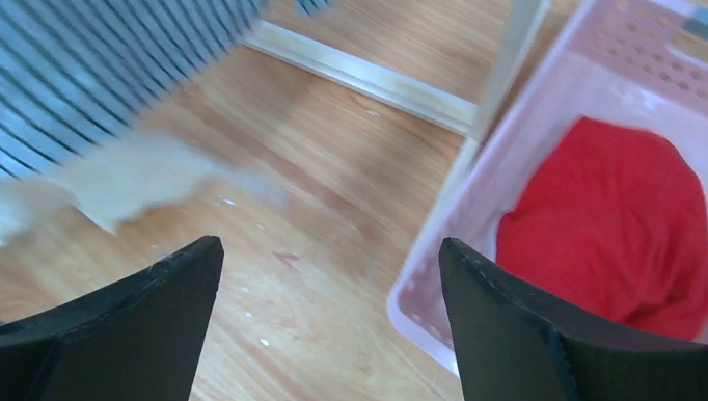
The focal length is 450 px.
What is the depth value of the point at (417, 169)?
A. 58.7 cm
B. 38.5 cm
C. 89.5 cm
B
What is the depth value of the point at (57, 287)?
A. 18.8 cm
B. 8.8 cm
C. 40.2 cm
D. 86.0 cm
C
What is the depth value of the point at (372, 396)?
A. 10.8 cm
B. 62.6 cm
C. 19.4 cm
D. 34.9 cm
D
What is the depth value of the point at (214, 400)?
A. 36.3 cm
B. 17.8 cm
A
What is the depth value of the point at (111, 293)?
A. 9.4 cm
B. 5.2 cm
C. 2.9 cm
A
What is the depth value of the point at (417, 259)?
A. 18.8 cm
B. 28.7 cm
B
